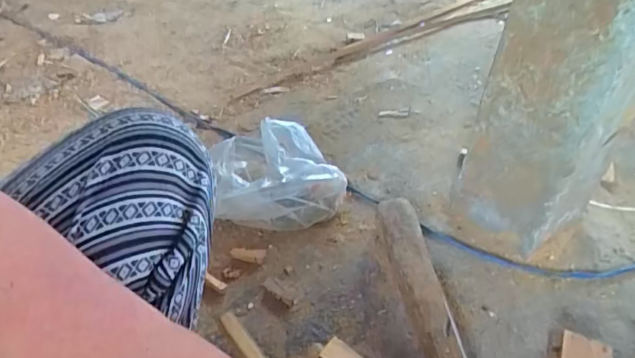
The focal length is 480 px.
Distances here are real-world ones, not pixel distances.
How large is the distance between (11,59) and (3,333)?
120.4 centimetres

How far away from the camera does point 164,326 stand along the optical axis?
0.26 metres

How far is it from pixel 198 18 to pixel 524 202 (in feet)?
3.39

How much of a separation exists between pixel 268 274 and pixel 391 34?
81.5 centimetres

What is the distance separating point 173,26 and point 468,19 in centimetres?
81.0

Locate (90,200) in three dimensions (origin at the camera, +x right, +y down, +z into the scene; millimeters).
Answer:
(-146, 14, 307)

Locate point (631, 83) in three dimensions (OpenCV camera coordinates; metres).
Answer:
(0.348, -0.106, 0.530)

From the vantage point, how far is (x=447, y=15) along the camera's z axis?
135.3cm

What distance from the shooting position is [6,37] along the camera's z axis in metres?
1.23

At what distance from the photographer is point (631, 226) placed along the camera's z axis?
75.7cm

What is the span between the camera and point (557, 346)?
57.6 centimetres

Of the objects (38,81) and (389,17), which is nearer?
(38,81)

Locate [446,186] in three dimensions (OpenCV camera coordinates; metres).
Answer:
(0.214, 0.013, 0.796)

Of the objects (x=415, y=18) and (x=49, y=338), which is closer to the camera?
(x=49, y=338)

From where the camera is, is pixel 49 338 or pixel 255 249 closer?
pixel 49 338

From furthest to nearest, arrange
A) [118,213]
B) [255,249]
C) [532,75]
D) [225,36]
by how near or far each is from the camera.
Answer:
[225,36] > [255,249] > [532,75] > [118,213]

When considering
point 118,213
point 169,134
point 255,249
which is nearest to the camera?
point 118,213

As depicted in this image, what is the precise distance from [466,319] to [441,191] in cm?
23.2

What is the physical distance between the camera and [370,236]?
2.336 ft

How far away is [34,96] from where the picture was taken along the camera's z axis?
1019 mm

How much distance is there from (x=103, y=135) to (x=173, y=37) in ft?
3.41

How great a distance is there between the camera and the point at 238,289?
64.7 centimetres

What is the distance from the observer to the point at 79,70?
1.09m
